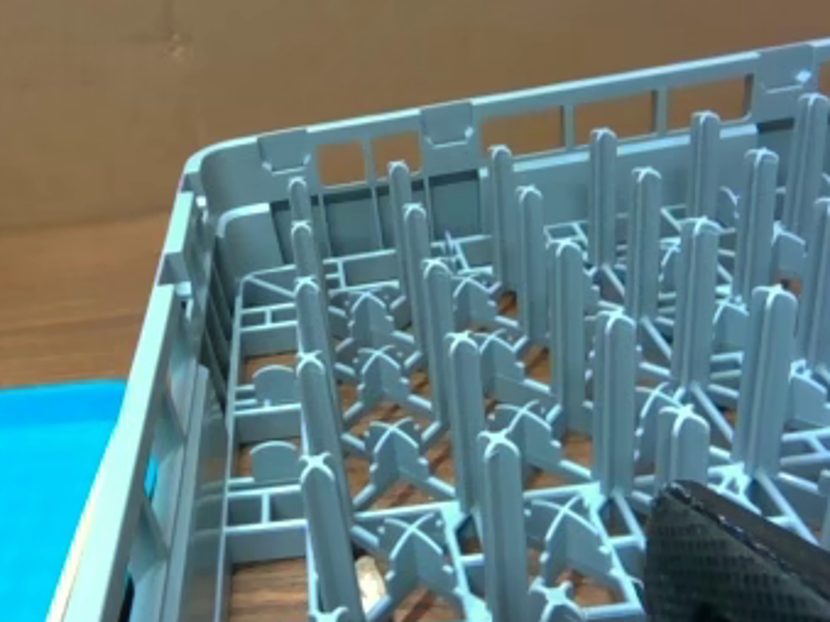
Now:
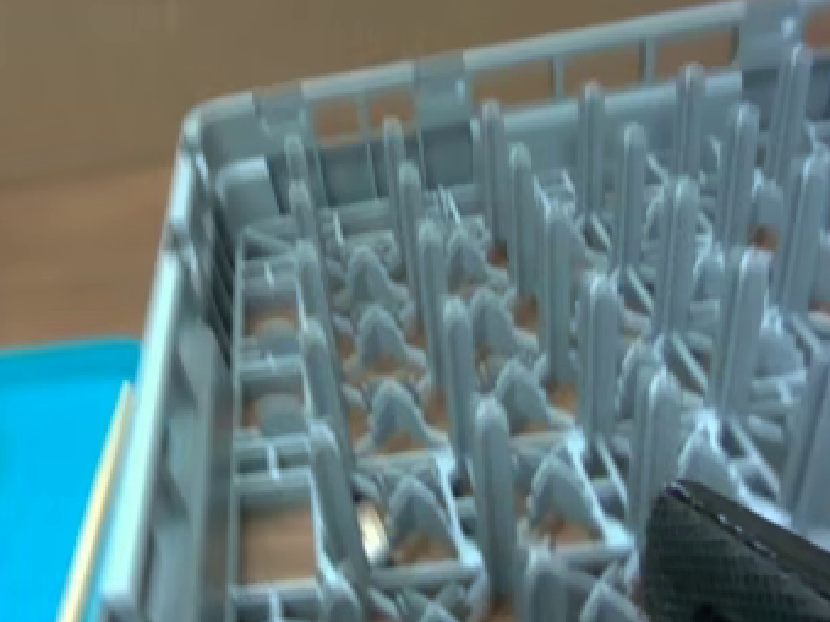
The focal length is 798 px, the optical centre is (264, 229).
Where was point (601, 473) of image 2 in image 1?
[621, 531]
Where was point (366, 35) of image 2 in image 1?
[373, 86]
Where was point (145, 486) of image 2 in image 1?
[124, 519]
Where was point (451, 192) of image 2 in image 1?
[459, 241]
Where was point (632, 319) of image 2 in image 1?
[651, 370]
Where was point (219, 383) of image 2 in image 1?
[211, 423]
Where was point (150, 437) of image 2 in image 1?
[133, 467]
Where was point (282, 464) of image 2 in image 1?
[276, 514]
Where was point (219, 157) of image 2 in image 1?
[221, 201]
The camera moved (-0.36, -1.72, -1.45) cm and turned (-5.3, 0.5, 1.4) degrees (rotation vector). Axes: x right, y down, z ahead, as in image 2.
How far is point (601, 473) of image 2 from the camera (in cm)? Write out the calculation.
Match in image 1: (621, 531)
Lens distortion: small
Corrected for the turn = (621, 531) rotated by (5.3, -0.5, -1.4) degrees = (609, 440)
Disparity in y = 440 - 473 = -33 px
Pixels from centre = 440 - 229 = 211 px
Depth = (focal length * move down - pixels from centre * move ahead) / disparity = (798 * (-1.72) - 211 * (-1.45)) / (-33) = (-1372.56 - (-305.95)) / (-33) = -1066.61 / (-33) = 32.3 cm
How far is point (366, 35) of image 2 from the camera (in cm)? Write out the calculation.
Match in image 1: (373, 86)
Lens distortion: small
Corrected for the turn = (373, 86) rotated by (5.3, -0.5, -1.4) degrees = (364, 6)
Disparity in y = 6 - 35 = -29 px
Pixels from centre = 6 - 229 = -223 px
Depth = (focal length * move down - pixels from centre * move ahead) / disparity = (798 * (-1.72) - (-223) * (-1.45)) / (-29) = (-1372.56 - 323.35) / (-29) = -1695.91 / (-29) = 58.5 cm
